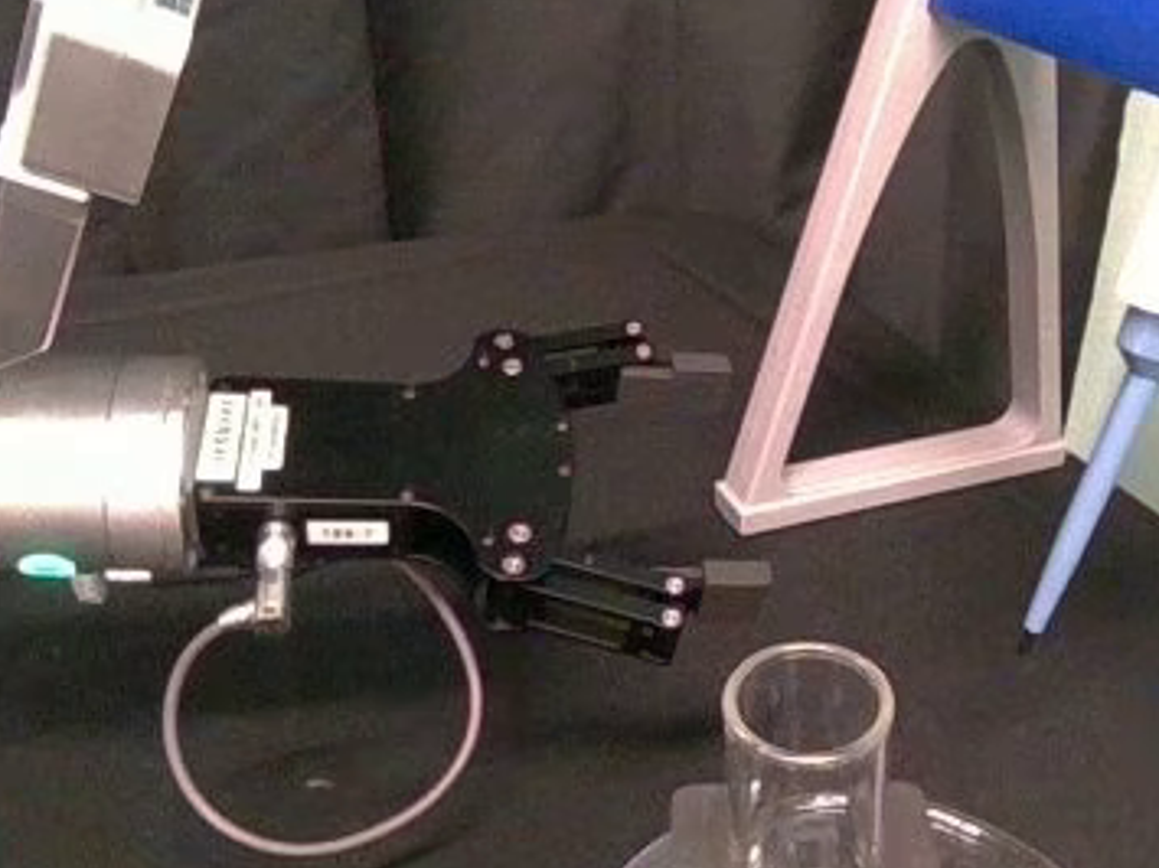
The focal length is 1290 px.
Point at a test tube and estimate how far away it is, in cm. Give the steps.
Pixel: (808, 703)
Endpoints: (736, 864), (876, 864)
Size in pixels = 876 - 736 = 140 px
Real size ≈ 1.5 cm
Distance = focal length * real size / size in pixels = 1290 * 1.5 / 140 = 13.8 cm
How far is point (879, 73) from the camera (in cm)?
45.2
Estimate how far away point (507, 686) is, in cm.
43.0
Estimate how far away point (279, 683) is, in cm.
42.3
